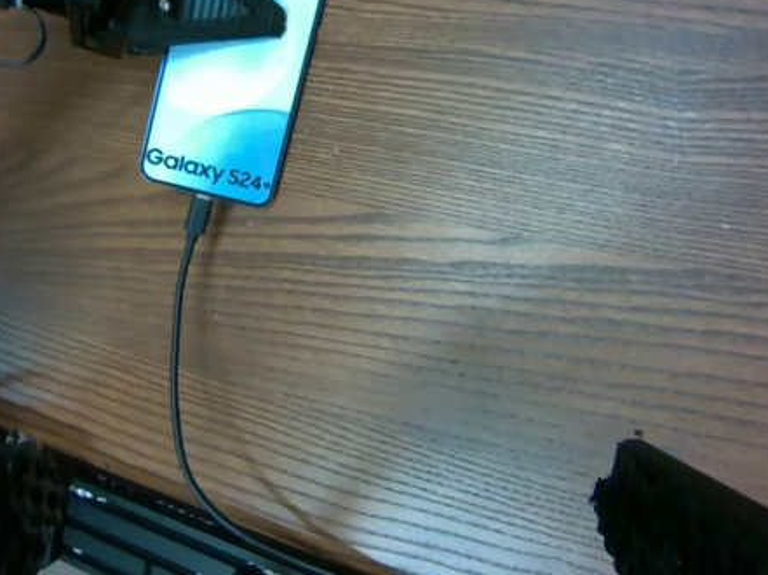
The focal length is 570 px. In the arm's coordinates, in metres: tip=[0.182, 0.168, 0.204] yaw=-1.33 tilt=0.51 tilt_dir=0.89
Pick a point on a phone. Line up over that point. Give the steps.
Phone: at (229, 81)
Where the gripper would land: (470, 314)
Error right in the picture ≈ -0.137 m
Error up in the picture ≈ 0.131 m
Picture right, in the arm's axes = (cos(yaw), sin(yaw)) = (cos(-1.33), sin(-1.33)) = (0.238, -0.971)
Picture up, in the arm's axes = (-sin(yaw), cos(yaw)) = (0.971, 0.238)
Move = error right × picture right + error up × picture up = -0.137 × (0.238, -0.971) + 0.131 × (0.971, 0.238) = (0.095, 0.164) m
Target = tip + move = (0.182, 0.168) + (0.095, 0.164) = (0.277, 0.332) m
Distance to move = √(0.095² + 0.164²) = 0.190 m
Lined up before moving (within 0.02 m)? 0.190 ≥ 0.02, so no
